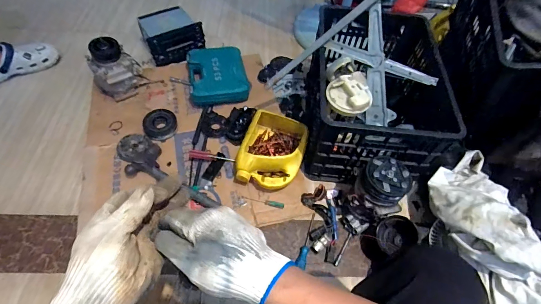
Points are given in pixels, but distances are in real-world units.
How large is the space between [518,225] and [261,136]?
68.6cm

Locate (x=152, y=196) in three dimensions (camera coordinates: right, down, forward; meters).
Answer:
(-0.126, 0.047, 0.324)

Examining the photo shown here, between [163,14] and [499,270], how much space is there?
1325mm

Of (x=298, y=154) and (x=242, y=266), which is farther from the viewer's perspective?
(x=298, y=154)

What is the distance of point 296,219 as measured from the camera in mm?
856

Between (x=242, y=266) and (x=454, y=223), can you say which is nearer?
(x=242, y=266)

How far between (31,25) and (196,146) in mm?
1026

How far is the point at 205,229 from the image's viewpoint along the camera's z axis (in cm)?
29.4

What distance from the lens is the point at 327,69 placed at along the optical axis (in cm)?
108.4

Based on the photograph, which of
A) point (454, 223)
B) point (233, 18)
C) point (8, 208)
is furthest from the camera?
point (233, 18)

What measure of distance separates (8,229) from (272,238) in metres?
0.693

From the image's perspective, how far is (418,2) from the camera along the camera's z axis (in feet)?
4.054

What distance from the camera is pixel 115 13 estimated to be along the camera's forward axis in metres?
1.410

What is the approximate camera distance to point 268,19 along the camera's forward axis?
1435 mm

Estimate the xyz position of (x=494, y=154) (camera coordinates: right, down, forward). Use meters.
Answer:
(0.610, 0.008, 0.828)

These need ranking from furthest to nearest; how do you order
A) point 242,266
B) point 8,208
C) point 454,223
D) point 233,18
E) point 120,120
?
point 233,18
point 120,120
point 8,208
point 454,223
point 242,266

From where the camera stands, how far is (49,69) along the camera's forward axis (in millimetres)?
1134

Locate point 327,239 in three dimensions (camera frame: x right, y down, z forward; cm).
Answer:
(15.3, 23.6, 82.1)

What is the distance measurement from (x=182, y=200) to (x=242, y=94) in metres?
0.721

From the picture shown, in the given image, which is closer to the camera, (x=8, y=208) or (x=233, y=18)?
(x=8, y=208)

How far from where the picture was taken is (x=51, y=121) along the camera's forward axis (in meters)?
1.025

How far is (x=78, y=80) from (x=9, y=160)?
0.350 m

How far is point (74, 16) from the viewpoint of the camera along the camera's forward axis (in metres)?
1.371
